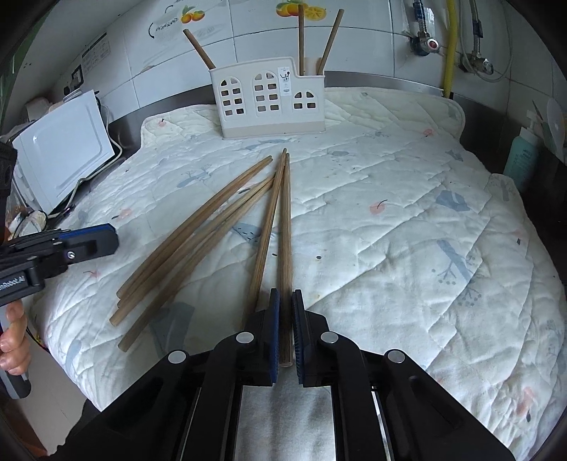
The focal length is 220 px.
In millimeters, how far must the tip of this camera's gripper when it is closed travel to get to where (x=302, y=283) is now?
16

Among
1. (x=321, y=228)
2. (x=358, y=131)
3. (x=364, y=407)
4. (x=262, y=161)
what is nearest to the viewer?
(x=364, y=407)

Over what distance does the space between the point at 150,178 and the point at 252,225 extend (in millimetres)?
235

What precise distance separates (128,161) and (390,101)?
0.591 metres

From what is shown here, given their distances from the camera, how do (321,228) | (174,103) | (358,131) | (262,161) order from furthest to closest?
1. (174,103)
2. (358,131)
3. (262,161)
4. (321,228)

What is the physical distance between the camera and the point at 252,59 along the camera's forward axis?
1.124 feet

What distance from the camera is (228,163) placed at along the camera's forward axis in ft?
0.927

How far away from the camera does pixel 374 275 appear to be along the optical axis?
13.4cm

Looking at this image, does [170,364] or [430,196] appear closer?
[170,364]

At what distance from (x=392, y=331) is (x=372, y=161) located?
218 mm

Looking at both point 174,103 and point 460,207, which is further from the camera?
point 174,103

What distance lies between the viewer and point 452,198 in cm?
18.3

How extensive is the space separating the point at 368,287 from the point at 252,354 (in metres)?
0.087

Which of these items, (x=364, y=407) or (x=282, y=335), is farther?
(x=282, y=335)

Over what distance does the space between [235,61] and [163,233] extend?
0.417 metres

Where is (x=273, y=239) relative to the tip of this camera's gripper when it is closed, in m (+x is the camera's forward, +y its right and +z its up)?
(0.038, -0.008, 0.038)

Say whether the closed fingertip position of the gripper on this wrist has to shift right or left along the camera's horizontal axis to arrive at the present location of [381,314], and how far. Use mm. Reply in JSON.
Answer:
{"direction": "right", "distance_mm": 56}

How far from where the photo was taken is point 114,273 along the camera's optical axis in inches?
6.13

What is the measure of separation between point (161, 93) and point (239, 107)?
309mm

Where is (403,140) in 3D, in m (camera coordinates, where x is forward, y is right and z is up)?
(0.310, 0.210, 0.175)

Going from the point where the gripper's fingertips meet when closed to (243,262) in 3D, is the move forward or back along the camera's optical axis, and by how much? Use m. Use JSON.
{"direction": "forward", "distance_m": 0.026}

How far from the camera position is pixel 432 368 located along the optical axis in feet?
0.272

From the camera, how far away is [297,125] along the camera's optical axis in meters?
0.338

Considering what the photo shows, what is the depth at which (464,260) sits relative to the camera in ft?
0.418

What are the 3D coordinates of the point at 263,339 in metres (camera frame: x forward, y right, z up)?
(0.078, -0.008, -0.038)

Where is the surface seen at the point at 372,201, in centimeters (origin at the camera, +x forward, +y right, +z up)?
(18.9, 8.4, 3.7)

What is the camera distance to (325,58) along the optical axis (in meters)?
0.244
